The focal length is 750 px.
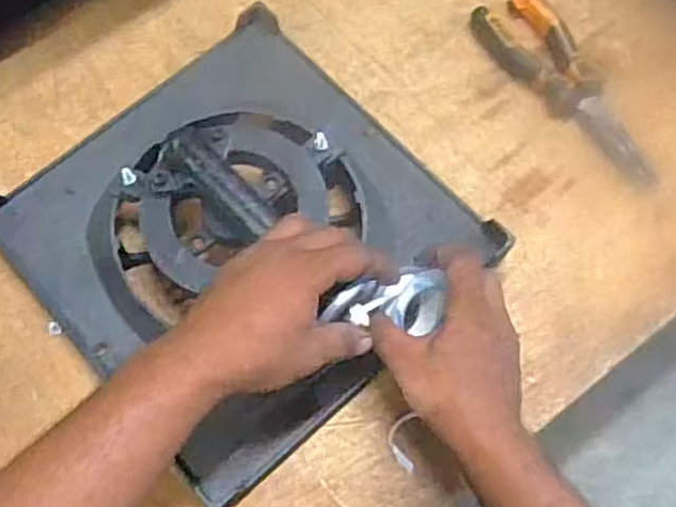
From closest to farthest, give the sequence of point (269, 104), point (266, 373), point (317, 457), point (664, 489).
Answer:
1. point (266, 373)
2. point (317, 457)
3. point (269, 104)
4. point (664, 489)

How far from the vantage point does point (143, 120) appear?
24.31 inches

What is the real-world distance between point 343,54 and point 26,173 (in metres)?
0.291

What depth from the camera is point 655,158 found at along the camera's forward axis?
643 mm

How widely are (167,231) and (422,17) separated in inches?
12.52

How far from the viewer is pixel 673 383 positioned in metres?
1.429

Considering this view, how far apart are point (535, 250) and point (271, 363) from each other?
282mm

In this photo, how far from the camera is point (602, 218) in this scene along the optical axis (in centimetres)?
62.4

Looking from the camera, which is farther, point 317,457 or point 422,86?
point 422,86

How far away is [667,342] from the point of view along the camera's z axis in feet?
4.710

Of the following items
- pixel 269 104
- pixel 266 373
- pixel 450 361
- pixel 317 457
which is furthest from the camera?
pixel 269 104

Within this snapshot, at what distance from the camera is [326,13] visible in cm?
67.7

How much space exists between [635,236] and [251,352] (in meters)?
0.357

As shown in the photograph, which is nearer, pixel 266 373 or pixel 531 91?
pixel 266 373

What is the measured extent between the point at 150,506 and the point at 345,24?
17.24 inches

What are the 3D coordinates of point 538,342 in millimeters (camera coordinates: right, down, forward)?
(154, 68, 592)

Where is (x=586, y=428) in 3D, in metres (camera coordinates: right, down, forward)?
(0.450, 0.319, 1.402)

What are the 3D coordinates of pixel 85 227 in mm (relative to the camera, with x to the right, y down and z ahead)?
(-199, -20, 579)

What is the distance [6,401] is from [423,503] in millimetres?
316

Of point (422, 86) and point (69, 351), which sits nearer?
point (69, 351)

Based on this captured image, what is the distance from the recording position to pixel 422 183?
1.990ft

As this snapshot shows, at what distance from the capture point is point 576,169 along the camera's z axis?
2.095 feet

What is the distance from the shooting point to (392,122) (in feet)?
2.123
